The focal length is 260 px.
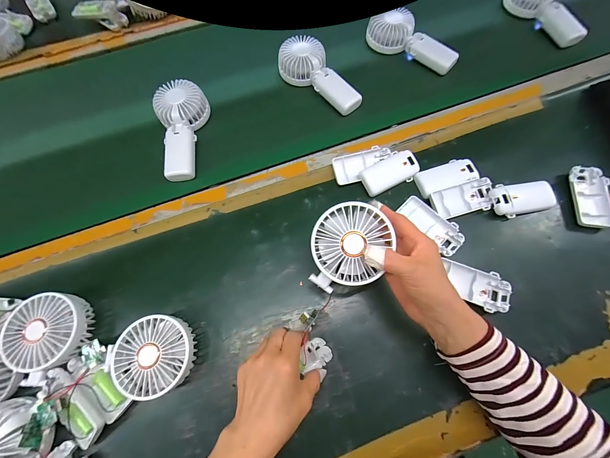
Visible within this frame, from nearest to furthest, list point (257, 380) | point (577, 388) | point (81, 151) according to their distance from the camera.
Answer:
point (257, 380), point (577, 388), point (81, 151)

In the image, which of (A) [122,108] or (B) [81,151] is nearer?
(B) [81,151]

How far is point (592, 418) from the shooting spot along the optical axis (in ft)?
0.781

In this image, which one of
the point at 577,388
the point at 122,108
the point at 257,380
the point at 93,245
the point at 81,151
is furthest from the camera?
the point at 122,108

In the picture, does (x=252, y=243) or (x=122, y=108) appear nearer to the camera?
(x=252, y=243)

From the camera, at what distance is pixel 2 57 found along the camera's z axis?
0.567 metres

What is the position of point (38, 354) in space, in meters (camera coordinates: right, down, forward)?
(-0.309, 0.145, 0.305)

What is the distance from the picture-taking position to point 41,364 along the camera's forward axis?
0.999ft

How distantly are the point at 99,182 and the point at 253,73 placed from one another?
365mm

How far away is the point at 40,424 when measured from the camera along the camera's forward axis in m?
0.284

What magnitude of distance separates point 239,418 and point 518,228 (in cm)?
43.7

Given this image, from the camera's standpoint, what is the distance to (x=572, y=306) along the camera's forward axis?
34.5 cm

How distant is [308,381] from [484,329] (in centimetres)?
18.6

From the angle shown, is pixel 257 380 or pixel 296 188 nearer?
pixel 257 380

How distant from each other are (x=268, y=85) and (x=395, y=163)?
29.8cm

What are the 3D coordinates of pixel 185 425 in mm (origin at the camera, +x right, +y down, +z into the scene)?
(-142, 233, 313)

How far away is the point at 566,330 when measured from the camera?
33.5 cm

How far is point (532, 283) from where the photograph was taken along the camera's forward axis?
361 mm

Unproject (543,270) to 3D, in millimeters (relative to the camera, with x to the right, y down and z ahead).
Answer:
(329, 57, 363)

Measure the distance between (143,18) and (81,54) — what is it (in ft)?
0.516

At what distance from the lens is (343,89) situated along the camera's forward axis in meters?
0.462

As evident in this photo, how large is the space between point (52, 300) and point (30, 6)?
0.752 m

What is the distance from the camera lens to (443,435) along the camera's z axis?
298 millimetres
